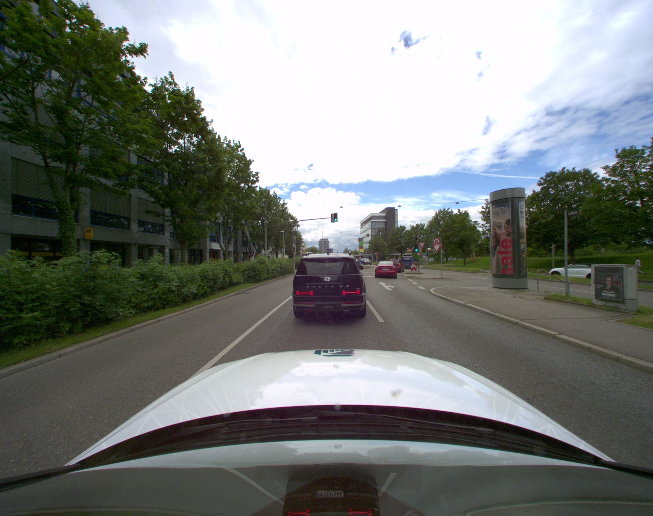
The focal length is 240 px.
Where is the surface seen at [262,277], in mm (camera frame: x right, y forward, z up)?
(-4792, 17135, -1407)

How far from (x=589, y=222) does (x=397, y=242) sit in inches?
1576

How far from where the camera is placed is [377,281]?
17169 millimetres

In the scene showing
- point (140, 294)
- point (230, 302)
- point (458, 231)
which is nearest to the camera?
point (140, 294)

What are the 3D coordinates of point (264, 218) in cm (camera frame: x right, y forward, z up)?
(-1086, 4005, 619)

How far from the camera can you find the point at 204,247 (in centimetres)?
3004

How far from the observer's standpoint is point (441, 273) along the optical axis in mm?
27411

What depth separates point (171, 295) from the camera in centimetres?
839

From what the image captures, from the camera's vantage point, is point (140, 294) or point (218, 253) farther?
point (218, 253)

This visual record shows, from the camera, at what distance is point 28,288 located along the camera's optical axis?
465 cm

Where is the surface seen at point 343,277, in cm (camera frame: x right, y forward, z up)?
(28, 554, -46)

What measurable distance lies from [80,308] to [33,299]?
32.0 inches

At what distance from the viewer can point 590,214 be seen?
24576 millimetres

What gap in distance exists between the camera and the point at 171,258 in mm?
25678

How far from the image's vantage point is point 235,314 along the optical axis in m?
7.25

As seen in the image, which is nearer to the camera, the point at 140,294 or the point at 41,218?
the point at 140,294

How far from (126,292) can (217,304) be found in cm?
308

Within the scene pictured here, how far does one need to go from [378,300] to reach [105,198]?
19529mm

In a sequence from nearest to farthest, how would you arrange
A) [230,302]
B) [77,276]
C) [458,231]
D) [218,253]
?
[77,276]
[230,302]
[218,253]
[458,231]

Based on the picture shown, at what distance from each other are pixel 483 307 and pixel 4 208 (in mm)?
20584

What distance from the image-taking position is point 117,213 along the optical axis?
17667mm

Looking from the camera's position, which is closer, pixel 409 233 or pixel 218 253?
pixel 218 253

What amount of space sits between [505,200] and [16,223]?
23.7m
